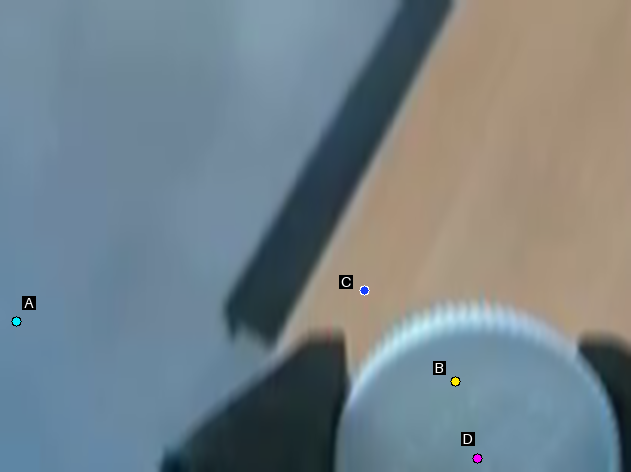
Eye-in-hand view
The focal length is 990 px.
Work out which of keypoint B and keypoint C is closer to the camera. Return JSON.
{"value": "keypoint B"}

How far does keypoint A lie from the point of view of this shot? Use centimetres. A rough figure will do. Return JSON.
{"value_cm": 143}

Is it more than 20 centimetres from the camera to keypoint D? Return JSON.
{"value": false}

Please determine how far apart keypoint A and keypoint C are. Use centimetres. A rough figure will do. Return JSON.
{"value_cm": 130}

